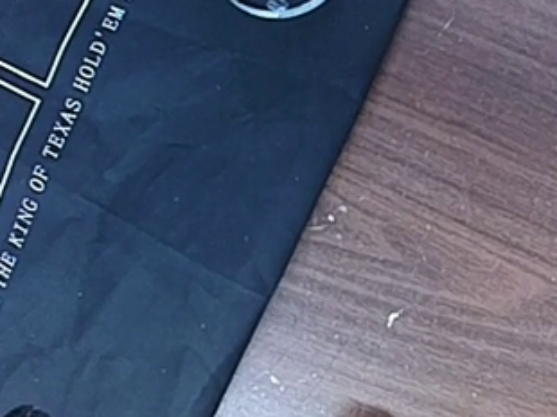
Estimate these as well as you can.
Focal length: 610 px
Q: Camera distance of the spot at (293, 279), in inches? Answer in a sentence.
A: The spot at (293, 279) sits 9.9 in from the camera.
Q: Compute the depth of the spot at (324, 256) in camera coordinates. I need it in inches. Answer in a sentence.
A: From the look of it, the spot at (324, 256) is 9.8 in from the camera.
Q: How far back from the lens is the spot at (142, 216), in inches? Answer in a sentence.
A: The spot at (142, 216) is at a depth of 10.0 in.
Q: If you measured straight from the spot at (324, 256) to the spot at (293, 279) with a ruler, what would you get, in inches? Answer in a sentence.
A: The distance separating the spot at (324, 256) and the spot at (293, 279) is roughly 0.6 in.
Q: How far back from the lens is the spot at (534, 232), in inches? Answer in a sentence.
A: The depth of the spot at (534, 232) is 9.6 in.
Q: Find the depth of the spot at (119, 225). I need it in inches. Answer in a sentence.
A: The camera is separated from the spot at (119, 225) by 10.0 in.
